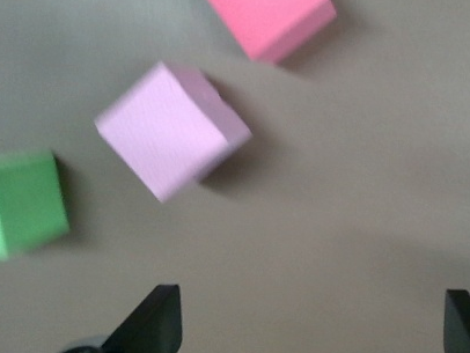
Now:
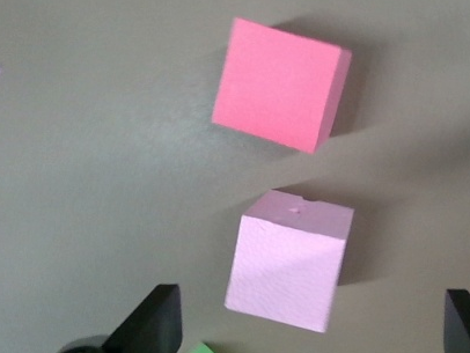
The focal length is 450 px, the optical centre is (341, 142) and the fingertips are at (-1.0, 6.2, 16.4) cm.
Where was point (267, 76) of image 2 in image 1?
out of view
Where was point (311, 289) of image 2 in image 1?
[174, 161]
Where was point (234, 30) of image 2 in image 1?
out of view
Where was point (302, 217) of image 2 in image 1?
[208, 104]
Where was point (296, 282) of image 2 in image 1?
[167, 147]
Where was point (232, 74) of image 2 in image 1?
out of view
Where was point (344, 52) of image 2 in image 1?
[329, 4]
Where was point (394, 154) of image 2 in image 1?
[313, 112]
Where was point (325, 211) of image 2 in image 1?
[228, 114]
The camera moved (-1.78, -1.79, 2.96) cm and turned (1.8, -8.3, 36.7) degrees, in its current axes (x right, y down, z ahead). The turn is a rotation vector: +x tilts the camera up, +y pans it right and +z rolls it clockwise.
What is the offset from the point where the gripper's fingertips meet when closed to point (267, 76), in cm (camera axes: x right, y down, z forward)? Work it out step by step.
Same point in image 1: out of view, so can't triangulate
Depth ≈ 24.1 cm
Right of the camera = (x − centre x) × depth ÷ focal length = (267 − 341) × 24.1 ÷ 450 = -4.0 cm
Down from the camera = (y − centre y) × depth ÷ focal length = (76 − 142) × 24.1 ÷ 450 = -3.5 cm
Offset = (right, down, depth) − fingertips = (-4.0, -3.5, 24.1) − (-1.0, 6.2, 16.4) = (-3.0, -9.7, 7.7) cm
Is that point where the fingertips would close? no
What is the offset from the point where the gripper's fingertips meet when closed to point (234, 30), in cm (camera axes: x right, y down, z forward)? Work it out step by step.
Same point in image 1: out of view, so can't triangulate
Depth ≈ 23.9 cm
Right of the camera = (x − centre x) × depth ÷ focal length = (234 − 341) × 23.9 ÷ 450 = -5.7 cm
Down from the camera = (y − centre y) × depth ÷ focal length = (30 − 142) × 23.9 ÷ 450 = -5.9 cm
Offset = (right, down, depth) − fingertips = (-5.7, -5.9, 23.9) − (-1.0, 6.2, 16.4) = (-4.7, -12.1, 7.5) cm
Is that point where the fingertips would close? no
